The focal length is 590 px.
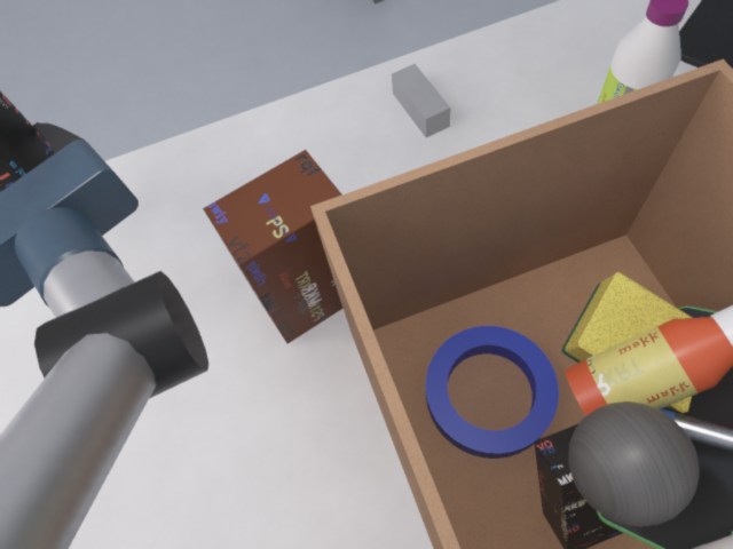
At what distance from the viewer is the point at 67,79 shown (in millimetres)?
1815

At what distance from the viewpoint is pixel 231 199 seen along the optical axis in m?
0.458

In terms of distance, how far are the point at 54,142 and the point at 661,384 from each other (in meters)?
0.479

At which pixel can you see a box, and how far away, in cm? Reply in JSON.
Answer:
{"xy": [282, 243], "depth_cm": 44.2}

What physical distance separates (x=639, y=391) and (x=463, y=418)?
0.652 feet

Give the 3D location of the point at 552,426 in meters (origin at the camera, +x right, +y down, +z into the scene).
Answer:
(0.162, 0.132, 0.515)

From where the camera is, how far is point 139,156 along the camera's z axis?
706 mm

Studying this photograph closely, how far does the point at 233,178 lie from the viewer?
2.221ft

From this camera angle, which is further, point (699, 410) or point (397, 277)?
point (397, 277)

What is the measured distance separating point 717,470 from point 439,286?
257 mm

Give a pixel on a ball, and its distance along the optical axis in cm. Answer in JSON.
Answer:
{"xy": [633, 463], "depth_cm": 30.3}

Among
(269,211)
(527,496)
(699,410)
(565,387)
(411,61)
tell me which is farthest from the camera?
(411,61)

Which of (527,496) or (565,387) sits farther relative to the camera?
(565,387)

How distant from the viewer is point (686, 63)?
0.691 m

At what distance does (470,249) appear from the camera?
1.636 ft

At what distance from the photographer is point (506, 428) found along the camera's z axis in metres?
0.518

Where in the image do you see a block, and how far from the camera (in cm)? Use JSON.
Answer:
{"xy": [420, 100], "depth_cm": 66.3}

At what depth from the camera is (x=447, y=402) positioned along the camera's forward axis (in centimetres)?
50.9

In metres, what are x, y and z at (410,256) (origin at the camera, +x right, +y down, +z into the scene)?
(0.035, -0.014, 0.472)

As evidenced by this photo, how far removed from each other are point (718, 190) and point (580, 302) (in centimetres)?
16.2
